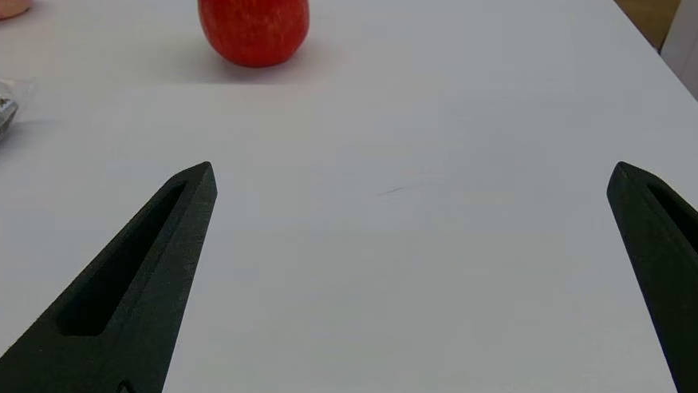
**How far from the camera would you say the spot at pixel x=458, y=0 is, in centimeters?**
51.6

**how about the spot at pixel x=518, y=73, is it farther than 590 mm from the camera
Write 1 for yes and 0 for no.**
0

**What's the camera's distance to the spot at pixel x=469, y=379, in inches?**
8.6

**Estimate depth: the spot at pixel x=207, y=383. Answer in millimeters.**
221

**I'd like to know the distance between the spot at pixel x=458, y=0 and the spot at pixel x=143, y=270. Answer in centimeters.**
49.5

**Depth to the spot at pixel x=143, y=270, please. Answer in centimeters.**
9.2

